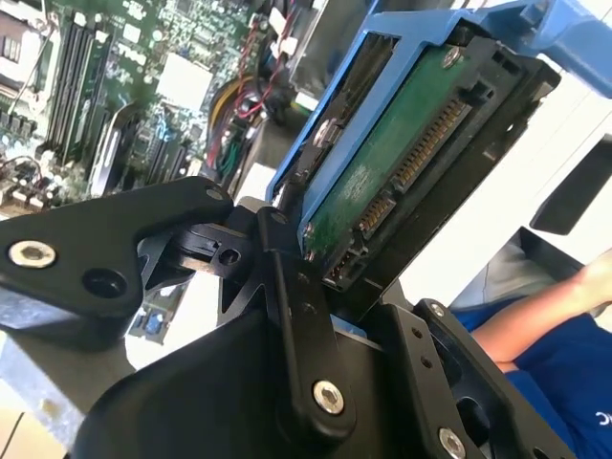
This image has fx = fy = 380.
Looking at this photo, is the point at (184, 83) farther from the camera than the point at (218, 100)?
yes
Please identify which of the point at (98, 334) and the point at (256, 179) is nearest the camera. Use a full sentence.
Looking at the point at (98, 334) and the point at (256, 179), what sits nearer the lens is the point at (98, 334).
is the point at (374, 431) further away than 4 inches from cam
no
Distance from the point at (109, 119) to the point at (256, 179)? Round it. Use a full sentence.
Going straight from the point at (256, 179) to the point at (109, 119) covers 9 inches.
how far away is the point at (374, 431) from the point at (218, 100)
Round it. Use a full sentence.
As the crow flies, the point at (218, 100) to the point at (374, 431) is 13 inches.
